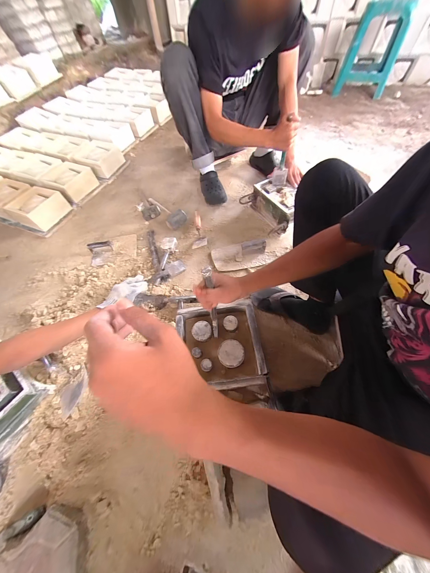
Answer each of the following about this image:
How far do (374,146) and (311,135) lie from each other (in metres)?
0.396

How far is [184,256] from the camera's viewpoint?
86.6cm

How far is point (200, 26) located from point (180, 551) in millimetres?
1340

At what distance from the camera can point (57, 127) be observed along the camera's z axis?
1.274 m

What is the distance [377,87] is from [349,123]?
32.74 inches

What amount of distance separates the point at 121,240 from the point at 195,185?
506mm

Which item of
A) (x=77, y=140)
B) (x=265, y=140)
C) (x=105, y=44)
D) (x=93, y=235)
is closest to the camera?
(x=265, y=140)

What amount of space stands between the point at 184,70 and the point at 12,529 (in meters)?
1.326

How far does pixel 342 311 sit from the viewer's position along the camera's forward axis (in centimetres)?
45.9

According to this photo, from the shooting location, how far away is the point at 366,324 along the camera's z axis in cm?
42.6

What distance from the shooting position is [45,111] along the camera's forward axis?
1295 mm

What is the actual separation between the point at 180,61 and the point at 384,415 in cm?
103.1

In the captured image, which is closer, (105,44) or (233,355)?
(233,355)

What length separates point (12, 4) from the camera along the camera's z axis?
113.6 centimetres

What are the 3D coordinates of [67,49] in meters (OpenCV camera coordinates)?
(-1.076, -1.733, 1.386)

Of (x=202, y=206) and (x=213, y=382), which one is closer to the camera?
(x=213, y=382)

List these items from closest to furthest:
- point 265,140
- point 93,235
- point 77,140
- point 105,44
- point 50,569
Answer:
point 50,569, point 265,140, point 93,235, point 77,140, point 105,44

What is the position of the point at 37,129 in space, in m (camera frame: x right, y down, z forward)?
(-1.197, -1.058, 1.279)

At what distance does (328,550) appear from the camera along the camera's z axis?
0.185m

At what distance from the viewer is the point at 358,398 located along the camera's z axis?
1.309 feet

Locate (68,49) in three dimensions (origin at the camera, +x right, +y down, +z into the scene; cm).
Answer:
(-107.5, -173.2, 138.8)

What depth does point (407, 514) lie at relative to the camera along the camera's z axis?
150 millimetres

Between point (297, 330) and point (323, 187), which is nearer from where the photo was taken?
point (323, 187)
